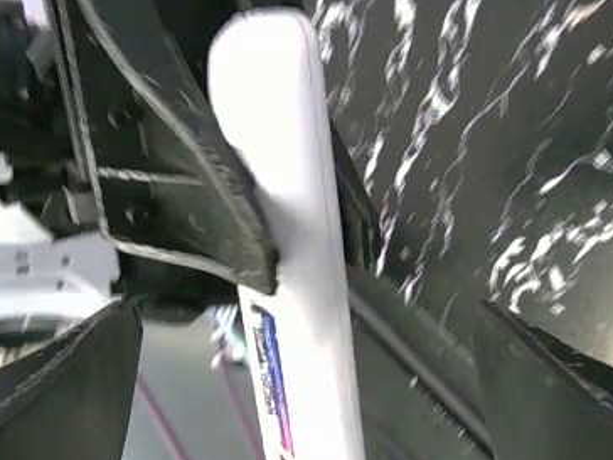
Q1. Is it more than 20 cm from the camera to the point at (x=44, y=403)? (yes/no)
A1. No.

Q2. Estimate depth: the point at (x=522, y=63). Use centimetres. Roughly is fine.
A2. Somewhere near 39 cm.

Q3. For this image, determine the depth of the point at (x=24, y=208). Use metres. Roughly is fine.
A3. It's 0.33 m away.

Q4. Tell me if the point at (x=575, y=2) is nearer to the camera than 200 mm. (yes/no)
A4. No.

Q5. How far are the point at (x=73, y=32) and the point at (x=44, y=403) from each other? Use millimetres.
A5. They're about 127 mm apart.

